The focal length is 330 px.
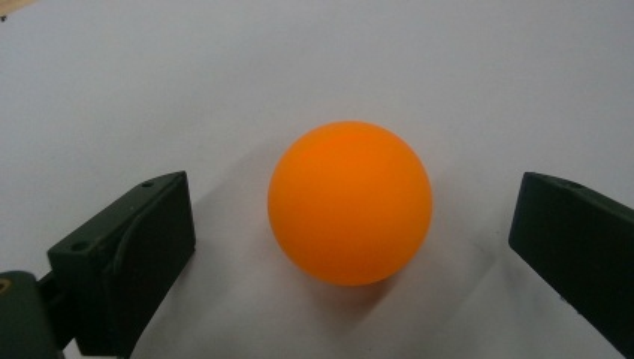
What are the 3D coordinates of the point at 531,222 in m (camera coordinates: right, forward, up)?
(0.054, 0.081, -0.011)

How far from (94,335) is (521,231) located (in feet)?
0.32

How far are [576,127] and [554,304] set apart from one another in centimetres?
6.8

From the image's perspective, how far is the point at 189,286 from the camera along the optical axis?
3.65 inches

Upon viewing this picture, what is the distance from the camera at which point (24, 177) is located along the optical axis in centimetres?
10.4

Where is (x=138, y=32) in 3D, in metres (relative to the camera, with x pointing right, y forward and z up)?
(-0.073, 0.131, 0.060)

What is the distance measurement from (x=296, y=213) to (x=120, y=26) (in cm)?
11.9

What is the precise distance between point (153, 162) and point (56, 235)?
0.04 m

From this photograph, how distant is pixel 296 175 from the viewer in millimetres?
76

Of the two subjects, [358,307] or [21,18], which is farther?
[21,18]

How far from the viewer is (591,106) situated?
126mm

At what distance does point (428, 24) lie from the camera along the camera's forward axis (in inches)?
5.52

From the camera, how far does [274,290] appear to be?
0.09m

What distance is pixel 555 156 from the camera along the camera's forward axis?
0.12 meters

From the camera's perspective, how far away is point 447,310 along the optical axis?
0.09 metres

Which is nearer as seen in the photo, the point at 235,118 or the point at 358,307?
the point at 358,307
